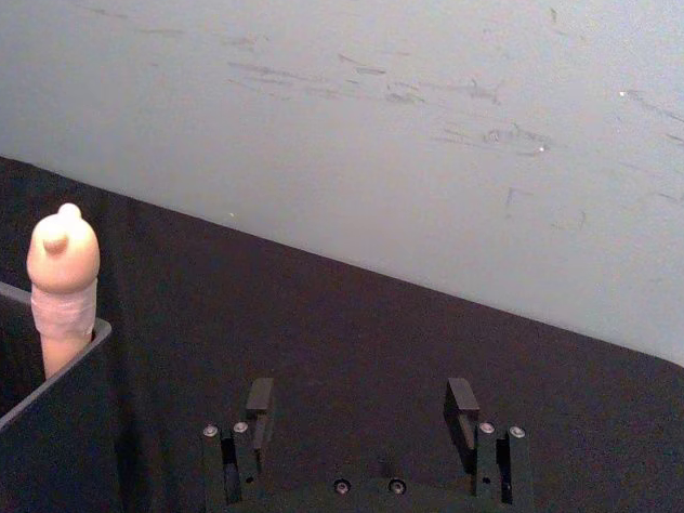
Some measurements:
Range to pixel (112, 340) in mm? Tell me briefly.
Around 286 millimeters.
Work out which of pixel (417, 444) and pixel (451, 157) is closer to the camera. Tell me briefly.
Pixel (417, 444) is closer to the camera.
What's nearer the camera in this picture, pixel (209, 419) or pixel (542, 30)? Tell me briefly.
Should be pixel (209, 419).
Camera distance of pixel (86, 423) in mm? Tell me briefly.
Its depth is about 137 millimeters.
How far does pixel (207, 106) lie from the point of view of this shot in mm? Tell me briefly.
Approximately 388 millimeters.
